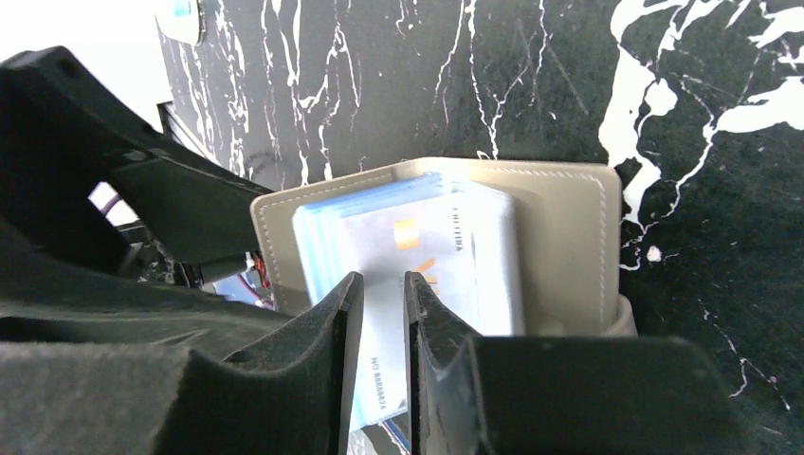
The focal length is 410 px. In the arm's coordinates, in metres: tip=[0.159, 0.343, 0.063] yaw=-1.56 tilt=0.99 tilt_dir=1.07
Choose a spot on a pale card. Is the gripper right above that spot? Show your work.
Pale card: at (382, 379)
Spot straight below the gripper: (422, 263)
Offset right in the picture ~ -0.004 m
Offset up in the picture ~ -0.053 m
Picture right, in the arm's axes = (cos(yaw), sin(yaw)) = (cos(-1.56), sin(-1.56)) = (0.011, -1.000)
Picture up, in the arm's axes = (-sin(yaw), cos(yaw)) = (1.000, 0.011)
Move = offset right * picture right + offset up * picture up = -0.004 * (0.011, -1.000) + (-0.053) * (1.000, 0.011) = (-0.053, 0.003) m
New position = tip + move = (0.159, 0.343) + (-0.053, 0.003) = (0.106, 0.346) m
Length of the move = sqrt((-0.053)**2 + 0.003**2) = 0.053 m
Lined up (within 0.02 m)? 0.053 >= 0.02, so no
